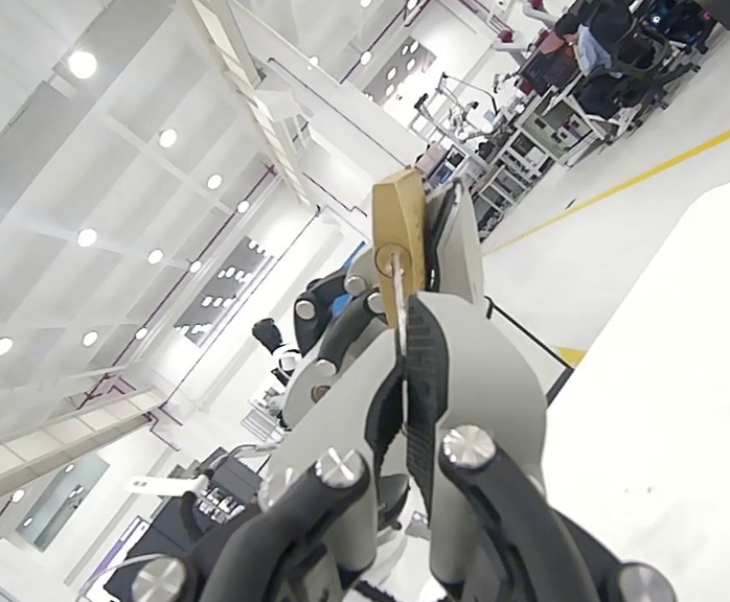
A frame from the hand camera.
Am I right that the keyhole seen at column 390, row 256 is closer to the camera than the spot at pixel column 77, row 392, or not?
Yes
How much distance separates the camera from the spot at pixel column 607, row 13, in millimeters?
3879 millimeters
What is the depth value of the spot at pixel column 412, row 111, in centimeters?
627.6 centimeters
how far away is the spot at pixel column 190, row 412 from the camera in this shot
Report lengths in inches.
234.2 inches
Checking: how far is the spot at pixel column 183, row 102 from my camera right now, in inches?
188.8 inches
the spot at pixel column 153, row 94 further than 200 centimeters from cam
Yes
